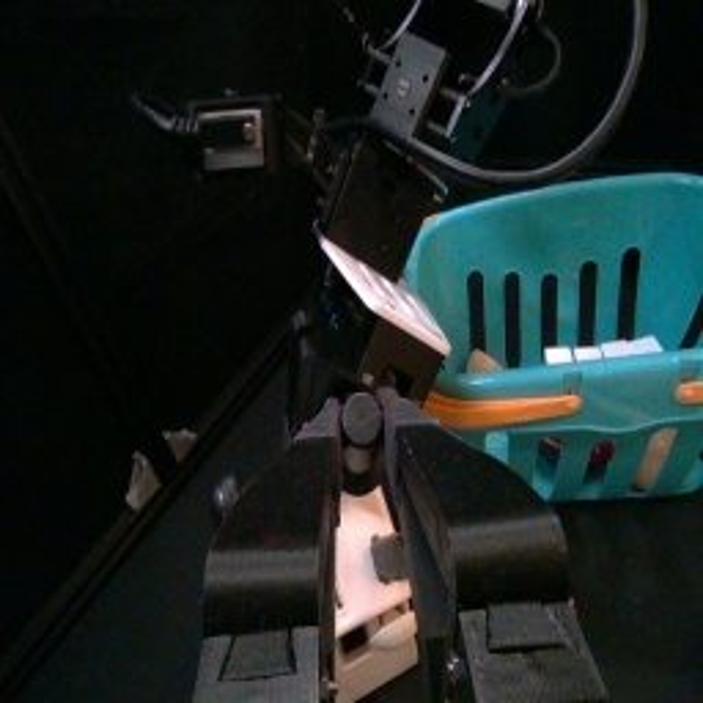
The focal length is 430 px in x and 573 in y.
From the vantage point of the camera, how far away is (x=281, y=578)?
7.0cm

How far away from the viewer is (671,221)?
0.36 metres

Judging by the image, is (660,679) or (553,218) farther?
(553,218)

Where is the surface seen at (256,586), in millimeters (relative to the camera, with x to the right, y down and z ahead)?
(-16, 28, 70)

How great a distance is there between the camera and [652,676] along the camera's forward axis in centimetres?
25.0

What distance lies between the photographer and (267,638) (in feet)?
0.23

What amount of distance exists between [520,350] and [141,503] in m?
0.36

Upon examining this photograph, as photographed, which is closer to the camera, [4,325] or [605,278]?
[4,325]

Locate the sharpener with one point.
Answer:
(352, 421)

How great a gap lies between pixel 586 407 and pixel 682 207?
0.21 m

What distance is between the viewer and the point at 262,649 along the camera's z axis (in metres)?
0.07

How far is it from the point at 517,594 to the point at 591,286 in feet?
1.26

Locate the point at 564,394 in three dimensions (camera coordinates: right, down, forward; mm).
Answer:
(121, 17, 246)

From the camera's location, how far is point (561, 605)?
0.234 feet

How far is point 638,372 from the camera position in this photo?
0.790ft

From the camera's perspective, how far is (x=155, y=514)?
0.37 metres
